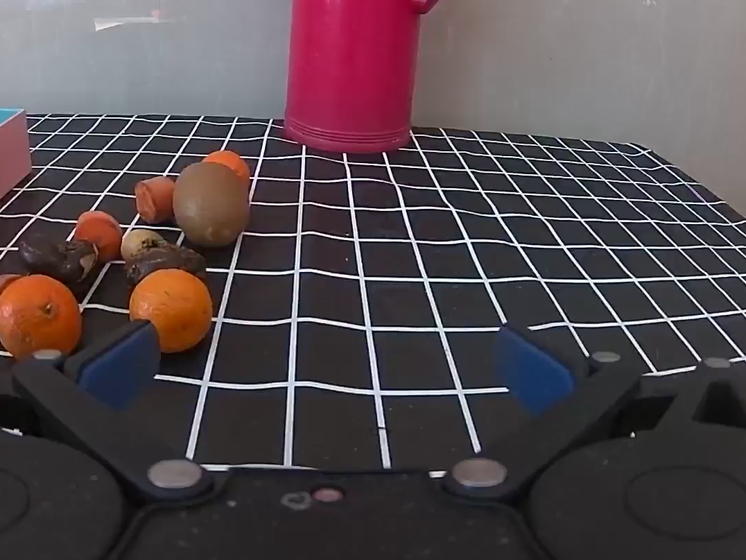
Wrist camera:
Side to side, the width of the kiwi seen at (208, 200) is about 4.7 cm.
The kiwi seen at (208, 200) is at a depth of 30.3 cm.
